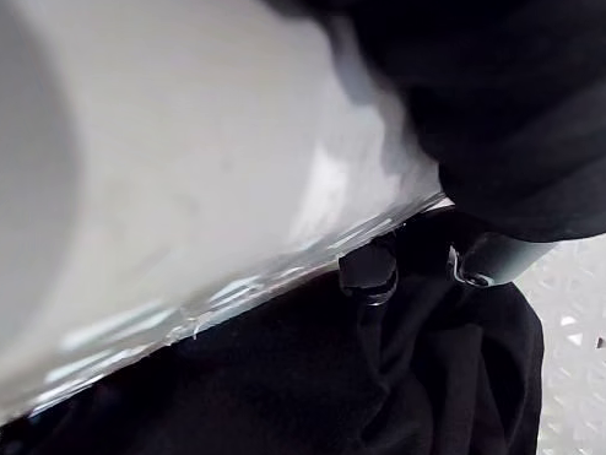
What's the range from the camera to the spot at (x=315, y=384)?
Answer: 10.3 cm.
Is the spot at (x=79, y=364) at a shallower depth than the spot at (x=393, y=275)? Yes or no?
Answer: Yes.
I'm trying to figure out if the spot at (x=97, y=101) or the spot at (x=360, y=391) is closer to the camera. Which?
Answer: The spot at (x=97, y=101).
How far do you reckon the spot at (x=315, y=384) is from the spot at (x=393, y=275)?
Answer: 3.8 cm.
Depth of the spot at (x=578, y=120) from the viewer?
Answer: 5.0 cm.
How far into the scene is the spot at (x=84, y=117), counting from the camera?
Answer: 4.4 cm.
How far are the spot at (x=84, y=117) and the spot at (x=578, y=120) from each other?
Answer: 6.4 cm.
